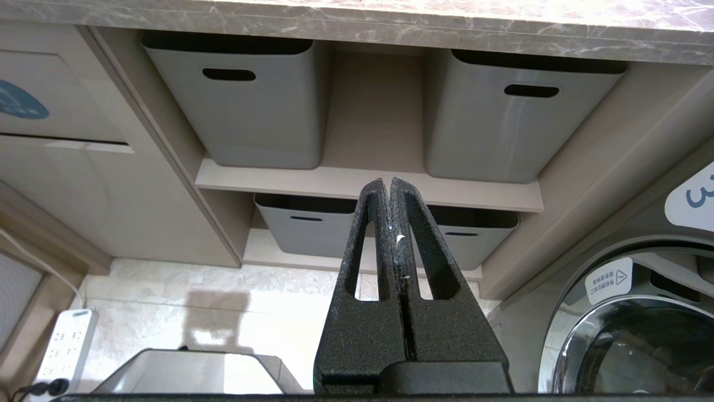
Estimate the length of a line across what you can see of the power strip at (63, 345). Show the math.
True size ≈ 10.7 cm
Opposite edges: (50, 342), (87, 353)
Size in the image = √((87 − 50)² + (353 − 342)²) = 39 px
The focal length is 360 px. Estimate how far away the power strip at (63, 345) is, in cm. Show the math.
Depth = focal length × true size ÷ size in the image = 360 × 10.7 ÷ 39 = 98.8 cm
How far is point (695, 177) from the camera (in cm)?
43.3
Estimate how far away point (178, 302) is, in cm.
106.1
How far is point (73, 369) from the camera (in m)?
0.934
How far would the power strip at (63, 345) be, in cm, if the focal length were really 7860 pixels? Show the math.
Depth = focal length × true size ÷ size in the image = 7860 × 10.7 ÷ 39 = 2156.5 cm
